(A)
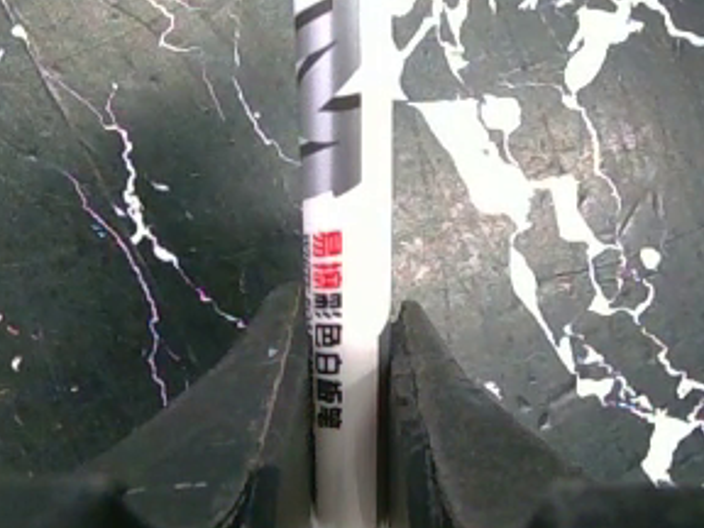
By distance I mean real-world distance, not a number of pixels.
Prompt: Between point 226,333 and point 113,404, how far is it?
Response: ~24mm

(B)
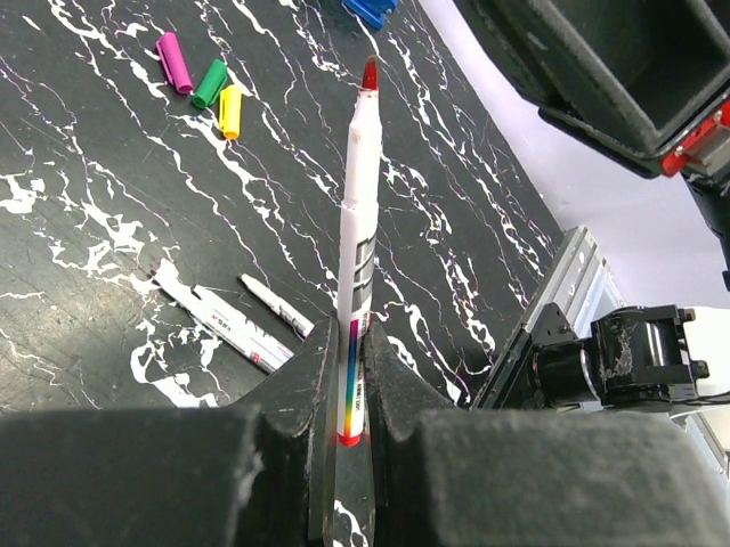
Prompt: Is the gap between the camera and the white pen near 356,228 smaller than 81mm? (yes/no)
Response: no

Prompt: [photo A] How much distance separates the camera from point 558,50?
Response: ~181mm

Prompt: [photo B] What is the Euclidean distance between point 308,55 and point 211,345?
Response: ~284mm

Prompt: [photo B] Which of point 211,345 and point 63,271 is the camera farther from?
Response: point 211,345

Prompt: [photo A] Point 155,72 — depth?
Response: ~169mm

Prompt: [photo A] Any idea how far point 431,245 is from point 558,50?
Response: ~45mm

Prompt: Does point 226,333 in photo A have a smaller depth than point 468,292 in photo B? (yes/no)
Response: yes

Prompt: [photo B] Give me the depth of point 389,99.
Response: ~468mm

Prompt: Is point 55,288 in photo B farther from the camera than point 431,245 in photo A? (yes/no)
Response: yes

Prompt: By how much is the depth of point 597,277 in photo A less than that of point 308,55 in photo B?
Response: 219mm

